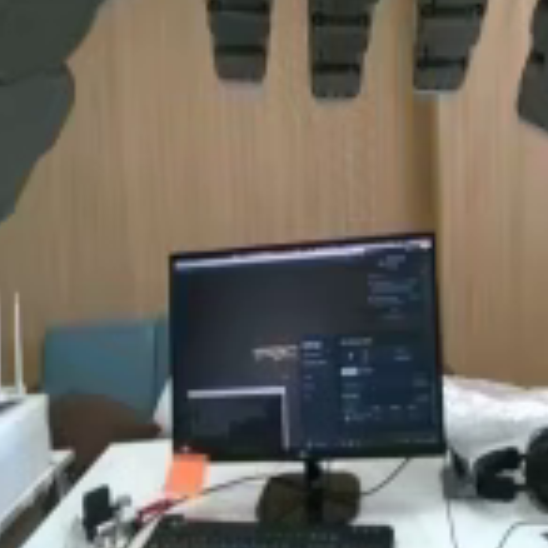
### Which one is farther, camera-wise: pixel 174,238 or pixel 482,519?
pixel 174,238

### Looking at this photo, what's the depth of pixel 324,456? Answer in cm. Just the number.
100.5

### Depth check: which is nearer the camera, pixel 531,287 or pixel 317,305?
pixel 317,305

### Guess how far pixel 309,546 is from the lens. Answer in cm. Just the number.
88.5

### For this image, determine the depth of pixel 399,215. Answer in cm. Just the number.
271.5

